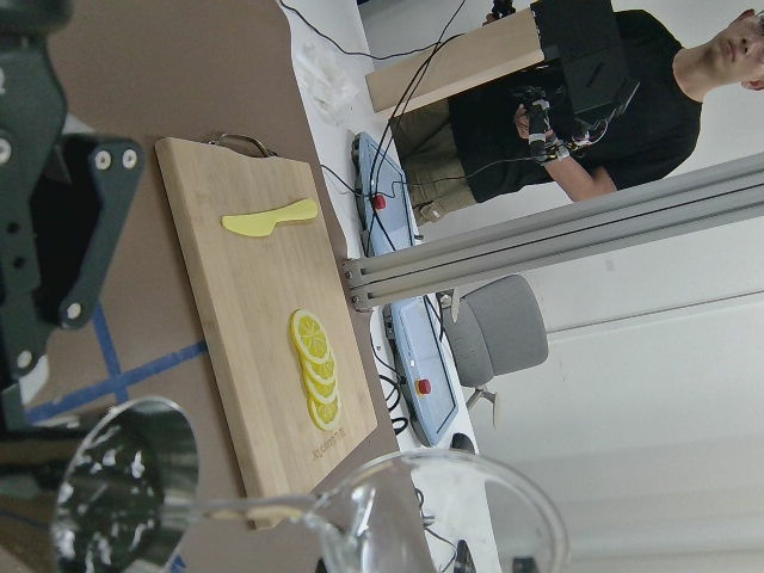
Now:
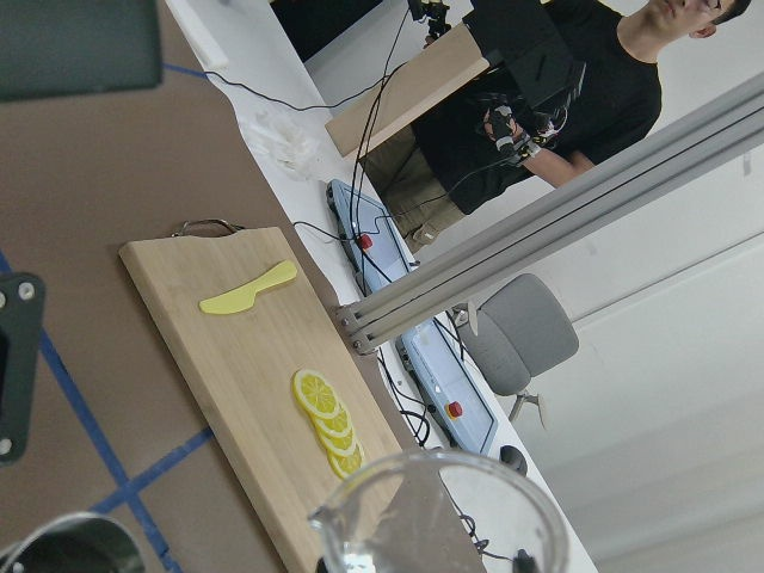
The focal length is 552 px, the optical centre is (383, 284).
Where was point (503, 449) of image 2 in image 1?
[456, 435]
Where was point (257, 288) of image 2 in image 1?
[277, 218]
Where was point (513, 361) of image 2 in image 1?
[481, 355]
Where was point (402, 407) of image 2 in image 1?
[378, 371]
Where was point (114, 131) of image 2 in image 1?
[173, 20]
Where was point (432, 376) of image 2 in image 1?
[410, 349]
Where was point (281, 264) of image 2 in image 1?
[303, 201]
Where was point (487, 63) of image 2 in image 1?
[542, 57]
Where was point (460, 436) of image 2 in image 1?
[422, 413]
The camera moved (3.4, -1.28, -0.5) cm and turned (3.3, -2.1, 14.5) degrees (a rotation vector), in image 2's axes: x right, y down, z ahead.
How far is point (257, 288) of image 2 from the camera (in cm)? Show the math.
Match in image 1: (277, 218)
Lens distortion: small
Without the rotation = (277, 218) rotated by (-3.3, 2.1, -14.5) degrees = (289, 276)
Disparity in x = 289 − 257 = 32 px
Pixels from centre = 289 − 383 = -94 px
Depth = (focal length × move right − pixels from centre × move ahead) / disparity = (552 × 3.4 − (-94) × (-0.5)) / 32 = (1876.8 − 47) / 32 = 1829.8 / 32 = 57.2 cm
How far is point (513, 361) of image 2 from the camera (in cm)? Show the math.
Match in image 1: (481, 355)
Lens distortion: small
Without the rotation = (481, 355) rotated by (-3.3, 2.1, -14.5) degrees = (522, 358)
Disparity in x = 522 − 513 = 9 px, too small to triangulate
Estimated depth ≈ 222.1 cm
